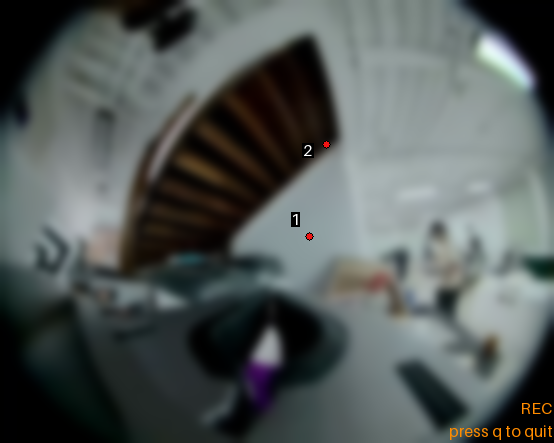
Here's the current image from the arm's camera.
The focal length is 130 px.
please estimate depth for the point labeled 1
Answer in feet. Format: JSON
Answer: {"result_ft": 4.8}
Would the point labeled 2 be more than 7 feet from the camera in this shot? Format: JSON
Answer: {"result": false}
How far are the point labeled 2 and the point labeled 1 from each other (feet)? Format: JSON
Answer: {"result_ft": 3.8}
